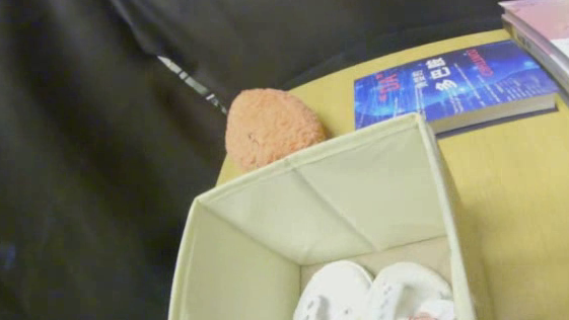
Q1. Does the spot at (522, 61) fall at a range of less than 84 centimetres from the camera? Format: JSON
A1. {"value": true}

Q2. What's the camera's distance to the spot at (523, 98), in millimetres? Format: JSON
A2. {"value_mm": 311}

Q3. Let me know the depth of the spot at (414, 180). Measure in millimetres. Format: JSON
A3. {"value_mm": 227}

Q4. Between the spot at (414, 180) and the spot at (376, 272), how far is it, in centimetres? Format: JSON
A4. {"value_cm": 11.9}

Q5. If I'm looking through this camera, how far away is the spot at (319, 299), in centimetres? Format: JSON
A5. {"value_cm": 25.6}

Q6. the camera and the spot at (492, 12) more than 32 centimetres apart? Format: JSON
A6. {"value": true}

